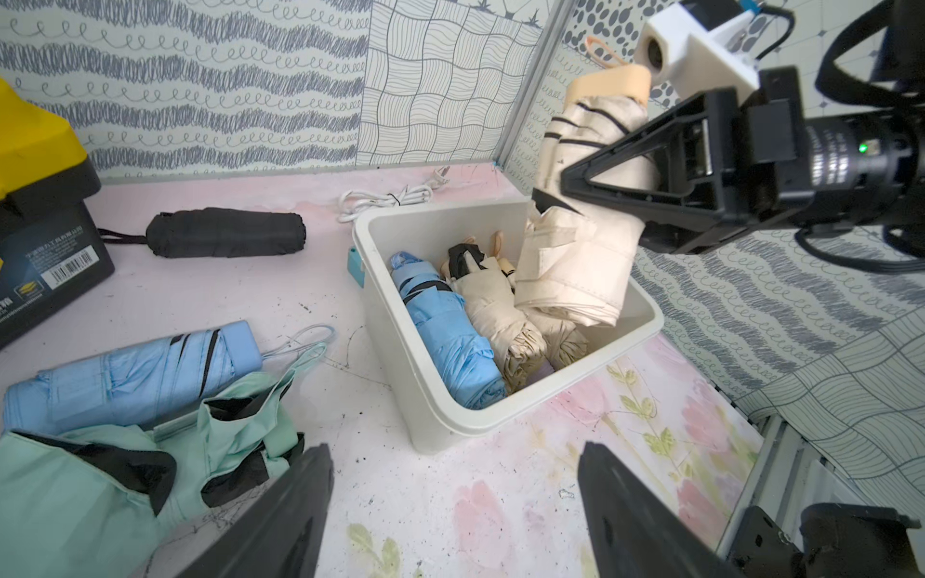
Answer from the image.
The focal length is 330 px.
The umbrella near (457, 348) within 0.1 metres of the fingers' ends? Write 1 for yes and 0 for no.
0
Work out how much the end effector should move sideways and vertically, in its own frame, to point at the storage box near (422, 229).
0.037 metres to the left, 0.026 metres down
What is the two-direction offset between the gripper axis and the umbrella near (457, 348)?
0.002 metres to the right, 0.096 metres down
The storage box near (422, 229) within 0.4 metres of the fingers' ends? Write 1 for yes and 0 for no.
1
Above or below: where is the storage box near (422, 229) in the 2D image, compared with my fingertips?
above
